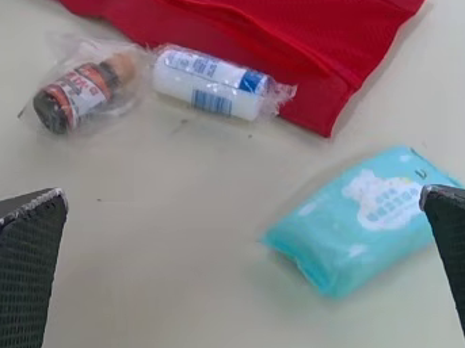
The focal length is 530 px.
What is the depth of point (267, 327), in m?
0.22
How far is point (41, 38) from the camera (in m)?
0.34
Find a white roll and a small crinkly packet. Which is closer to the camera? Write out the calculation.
White roll: at (210, 83), depth ≈ 30.3 cm
Small crinkly packet: at (358, 225), depth ≈ 23.7 cm
Compare the depths: 23.7 < 30.3
Answer: small crinkly packet
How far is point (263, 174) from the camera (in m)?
0.28
